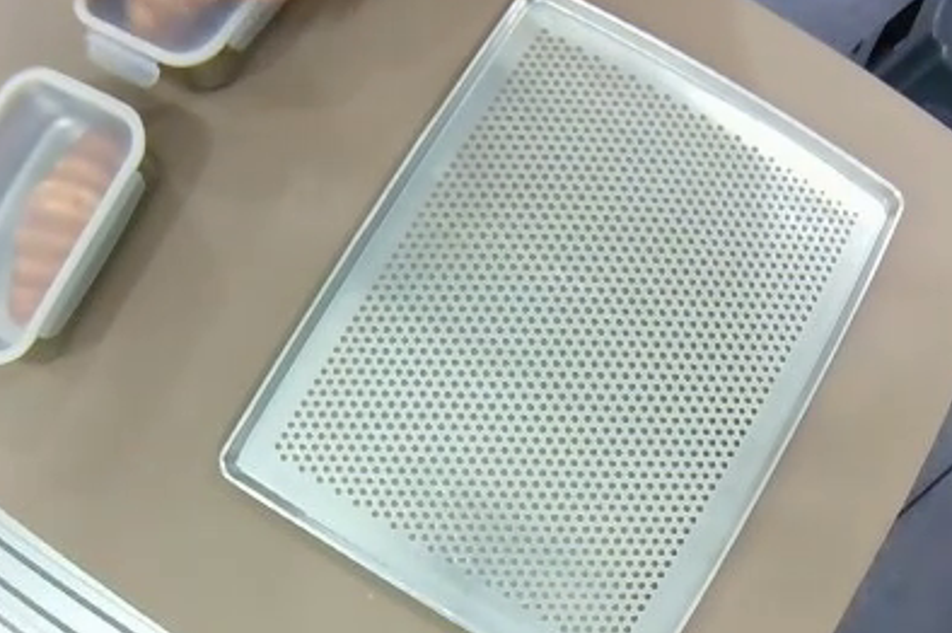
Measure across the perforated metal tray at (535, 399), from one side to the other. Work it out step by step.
True span ≈ 30.9 cm
Edges: (371, 216), (775, 464)
Span in the image = sqrt((775 - 371)^2 + (464 - 216)^2) = 474 px
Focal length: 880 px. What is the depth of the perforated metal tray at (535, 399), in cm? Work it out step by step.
Distance = focal length * true span / span in the image = 880 * 30.9 / 474 = 57.4 cm
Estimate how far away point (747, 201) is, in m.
0.55
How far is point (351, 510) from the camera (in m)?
0.55
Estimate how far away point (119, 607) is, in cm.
69.9
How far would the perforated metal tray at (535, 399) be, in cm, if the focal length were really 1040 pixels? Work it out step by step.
Distance = focal length * true span / span in the image = 1040 * 30.9 / 474 = 67.8 cm
